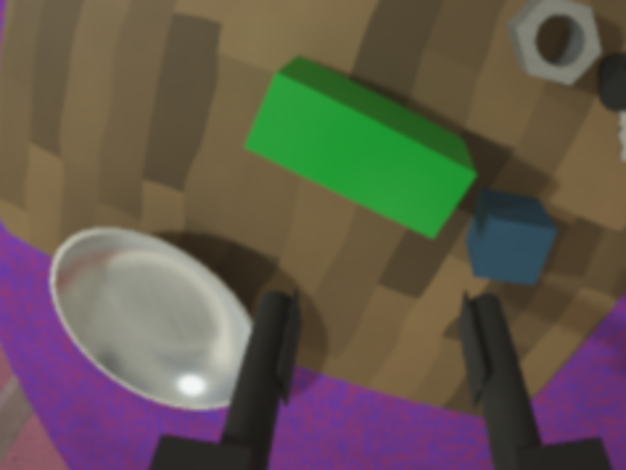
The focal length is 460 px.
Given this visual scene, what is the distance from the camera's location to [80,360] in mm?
323

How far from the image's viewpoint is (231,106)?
19.6cm

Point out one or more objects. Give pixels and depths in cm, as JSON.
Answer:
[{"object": "cube", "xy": [508, 236], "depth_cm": 17.5}, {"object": "block", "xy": [360, 146], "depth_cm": 15.6}, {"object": "bowl", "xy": [151, 315], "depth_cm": 26.9}, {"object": "key", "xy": [624, 93], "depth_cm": 15.7}, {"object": "nut", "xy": [571, 54], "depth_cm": 15.0}]

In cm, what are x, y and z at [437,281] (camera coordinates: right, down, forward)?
(6.3, 2.4, 22.6)

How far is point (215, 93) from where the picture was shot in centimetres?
19.4

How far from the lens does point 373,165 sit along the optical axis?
0.522 ft

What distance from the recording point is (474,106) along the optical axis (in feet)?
0.583

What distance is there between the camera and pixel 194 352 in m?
0.279

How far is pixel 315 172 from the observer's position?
16.4cm

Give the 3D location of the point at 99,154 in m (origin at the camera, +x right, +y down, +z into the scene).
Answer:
(-0.114, -0.039, 0.221)

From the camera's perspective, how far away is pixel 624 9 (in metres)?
0.142
